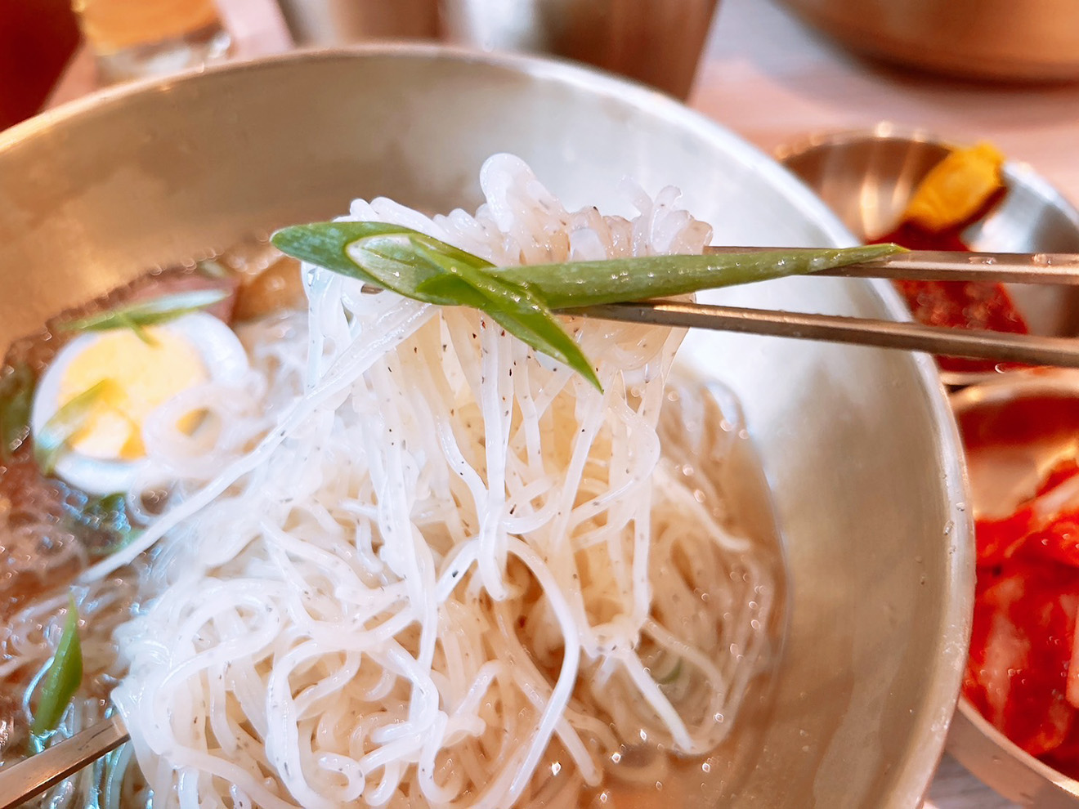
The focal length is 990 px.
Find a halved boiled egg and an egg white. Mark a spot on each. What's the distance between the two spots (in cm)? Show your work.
Halved boiled egg: pixel (130, 391), depth ≈ 21.9 cm
Egg white: pixel (118, 469), depth ≈ 21.1 cm
Gap in the image plane ≈ 1.7 cm
Depth gap = 21.9 − 21.1 = 0.8 cm
Straight-line distance = √(gap in the image plane² + depth gap²) = √(1.7² + 0.8²) = 1.9 cm
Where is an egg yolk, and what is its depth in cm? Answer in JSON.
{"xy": [131, 387], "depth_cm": 22.0}
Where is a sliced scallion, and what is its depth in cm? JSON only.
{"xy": [535, 283], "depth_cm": 15.1}
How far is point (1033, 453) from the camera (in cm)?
23.9
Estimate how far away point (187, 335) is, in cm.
22.7
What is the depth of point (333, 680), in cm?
17.6
